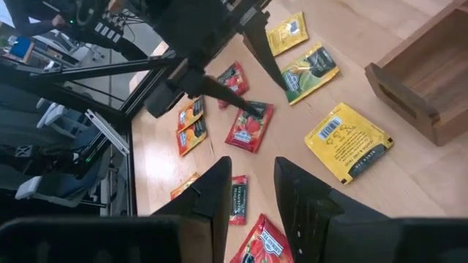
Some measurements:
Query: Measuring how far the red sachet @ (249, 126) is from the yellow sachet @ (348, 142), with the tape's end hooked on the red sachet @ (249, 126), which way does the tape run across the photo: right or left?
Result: right
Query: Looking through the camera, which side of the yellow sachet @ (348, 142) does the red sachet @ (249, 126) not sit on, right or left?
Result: right
